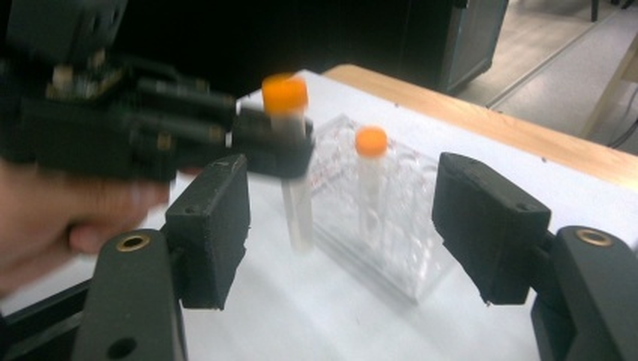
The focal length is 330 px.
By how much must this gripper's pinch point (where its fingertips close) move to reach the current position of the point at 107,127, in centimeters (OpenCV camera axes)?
(-8.6, -2.6, 0.6)

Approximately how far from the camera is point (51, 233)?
0.154m

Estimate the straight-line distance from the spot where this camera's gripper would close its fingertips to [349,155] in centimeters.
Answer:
17.7

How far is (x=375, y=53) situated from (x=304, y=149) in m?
1.385

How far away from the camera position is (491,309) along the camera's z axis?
0.815 feet

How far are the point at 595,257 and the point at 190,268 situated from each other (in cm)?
8.1

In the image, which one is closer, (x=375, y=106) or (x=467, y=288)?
(x=467, y=288)

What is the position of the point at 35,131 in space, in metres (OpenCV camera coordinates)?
(-0.102, -0.018, 0.117)

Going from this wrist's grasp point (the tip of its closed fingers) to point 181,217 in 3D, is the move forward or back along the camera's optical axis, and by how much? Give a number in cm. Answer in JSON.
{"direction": "back", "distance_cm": 4.4}

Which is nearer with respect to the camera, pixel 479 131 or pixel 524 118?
pixel 479 131

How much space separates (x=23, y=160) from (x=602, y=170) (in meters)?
0.511

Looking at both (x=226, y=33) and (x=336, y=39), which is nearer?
(x=226, y=33)

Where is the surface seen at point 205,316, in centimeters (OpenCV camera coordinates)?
(-9.0, 10.9, 26.0)

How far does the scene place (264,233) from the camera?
1.049 ft

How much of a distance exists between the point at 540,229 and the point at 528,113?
197.9cm

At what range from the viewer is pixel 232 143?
0.507 ft

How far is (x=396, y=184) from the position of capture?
24.1 cm

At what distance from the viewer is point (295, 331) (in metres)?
0.247

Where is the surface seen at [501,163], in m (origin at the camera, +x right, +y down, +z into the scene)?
(0.207, -0.019, 0.369)

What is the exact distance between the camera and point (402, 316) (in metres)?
0.249

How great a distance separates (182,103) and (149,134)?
49 millimetres

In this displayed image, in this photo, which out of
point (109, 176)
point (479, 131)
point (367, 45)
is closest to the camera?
point (109, 176)

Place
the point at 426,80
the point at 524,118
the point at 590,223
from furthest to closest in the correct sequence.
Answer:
1. the point at 524,118
2. the point at 426,80
3. the point at 590,223

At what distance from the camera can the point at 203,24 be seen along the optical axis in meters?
0.973

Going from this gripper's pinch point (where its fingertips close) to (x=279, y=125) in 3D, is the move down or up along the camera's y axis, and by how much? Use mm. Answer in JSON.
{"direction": "up", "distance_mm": 33}

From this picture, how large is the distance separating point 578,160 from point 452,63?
1343mm

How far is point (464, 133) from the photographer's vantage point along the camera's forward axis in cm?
41.8
